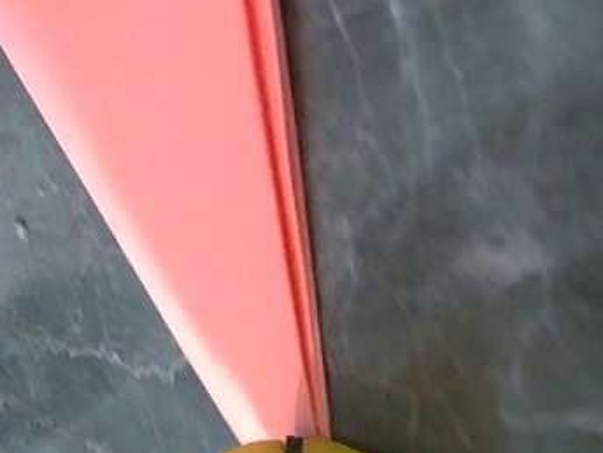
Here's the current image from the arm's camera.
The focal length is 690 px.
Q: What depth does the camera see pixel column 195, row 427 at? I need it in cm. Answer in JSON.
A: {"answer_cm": 11.9}
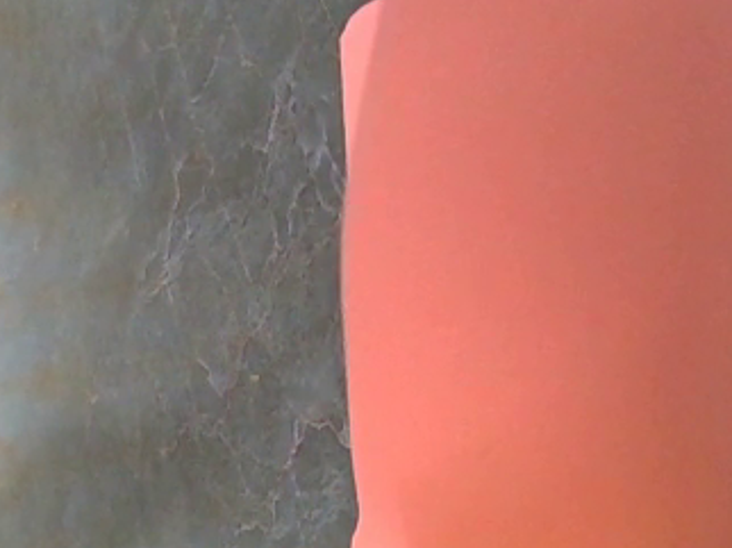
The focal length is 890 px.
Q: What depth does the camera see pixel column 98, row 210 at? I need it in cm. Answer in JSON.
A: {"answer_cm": 21.7}
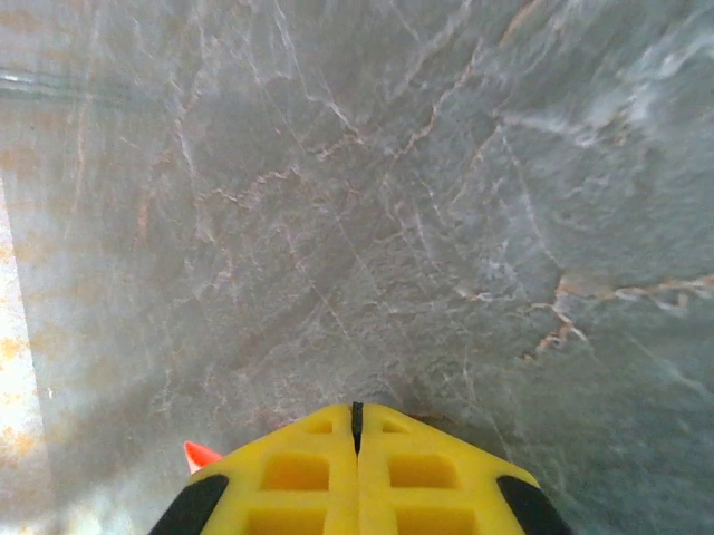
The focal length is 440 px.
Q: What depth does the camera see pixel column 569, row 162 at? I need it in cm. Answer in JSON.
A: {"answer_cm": 6.5}
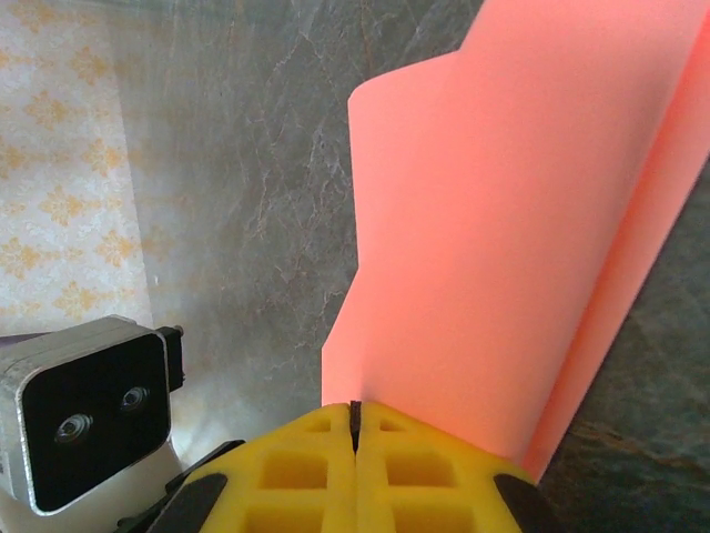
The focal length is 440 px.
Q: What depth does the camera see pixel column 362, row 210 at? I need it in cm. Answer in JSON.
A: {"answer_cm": 10.1}
